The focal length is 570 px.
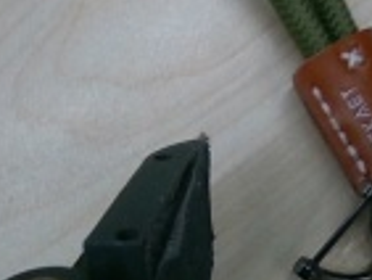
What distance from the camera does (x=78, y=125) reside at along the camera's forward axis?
131 mm

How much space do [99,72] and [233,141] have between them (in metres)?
0.03

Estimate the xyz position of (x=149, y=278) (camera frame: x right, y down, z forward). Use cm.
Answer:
(-0.4, 1.7, 7.1)

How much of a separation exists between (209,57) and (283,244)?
45 mm

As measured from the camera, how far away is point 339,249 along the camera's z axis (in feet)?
0.41

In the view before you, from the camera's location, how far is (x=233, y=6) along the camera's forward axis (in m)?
0.13

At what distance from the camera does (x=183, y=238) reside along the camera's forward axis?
0.08m

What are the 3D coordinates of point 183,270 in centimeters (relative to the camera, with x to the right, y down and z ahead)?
(0.0, 1.9, 8.4)

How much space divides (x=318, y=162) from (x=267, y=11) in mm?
37

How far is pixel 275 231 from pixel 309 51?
0.04 metres

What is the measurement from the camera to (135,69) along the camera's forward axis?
0.13 m

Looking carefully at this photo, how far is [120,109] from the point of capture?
13.1 centimetres

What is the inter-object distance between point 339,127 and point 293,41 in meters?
0.02

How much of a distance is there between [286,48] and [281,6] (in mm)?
12

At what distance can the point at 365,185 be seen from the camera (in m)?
0.12

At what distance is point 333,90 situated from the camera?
11.8 cm

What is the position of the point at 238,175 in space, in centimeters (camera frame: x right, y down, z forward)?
(1.2, 0.8, 12.9)

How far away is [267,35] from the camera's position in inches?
5.19
